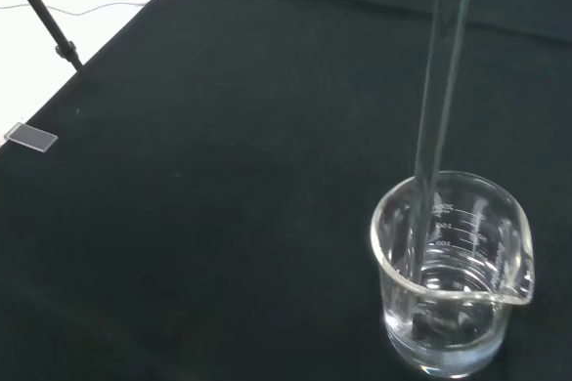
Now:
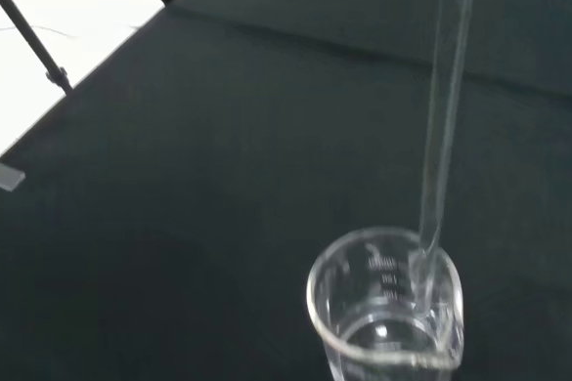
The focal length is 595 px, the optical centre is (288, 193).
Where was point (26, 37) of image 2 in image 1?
[37, 9]
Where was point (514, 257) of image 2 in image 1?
[562, 208]
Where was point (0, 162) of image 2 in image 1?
[30, 125]
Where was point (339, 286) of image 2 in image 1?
[397, 232]
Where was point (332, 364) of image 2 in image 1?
[387, 310]
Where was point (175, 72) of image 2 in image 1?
[202, 34]
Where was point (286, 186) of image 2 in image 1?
[323, 143]
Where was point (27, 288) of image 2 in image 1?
[66, 247]
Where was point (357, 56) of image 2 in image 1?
[388, 14]
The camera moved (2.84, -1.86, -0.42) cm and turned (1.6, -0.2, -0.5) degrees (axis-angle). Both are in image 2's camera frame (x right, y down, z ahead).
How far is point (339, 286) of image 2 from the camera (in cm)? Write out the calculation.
In image 1: (397, 232)
Lens distortion: small
Without the rotation = (397, 232) rotated by (-1.6, 0.2, 0.5) degrees = (399, 250)
Parallax in x = 399 - 339 = 60 px
Pixels from centre = 399 - 288 = 111 px
Depth = (focal length × move right - pixels from centre × move ahead) / parallax = (595 × 2.84 - 111 × (-0.42)) / 60 = (1689.8 - (-46.62)) / 60 = 1736.42 / 60 = 28.9 cm
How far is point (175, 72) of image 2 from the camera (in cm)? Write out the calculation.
In image 1: (202, 34)
Lens distortion: small
Without the rotation = (202, 34) rotated by (-1.6, 0.2, 0.5) degrees = (206, 51)
Parallax in x = 206 - 175 = 31 px
Pixels from centre = 206 - 288 = -82 px
Depth = (focal length × move right - pixels from centre × move ahead) / parallax = (595 × 2.84 - (-82) × (-0.42)) / 31 = (1689.8 - 34.44) / 31 = 1655.36 / 31 = 53.4 cm
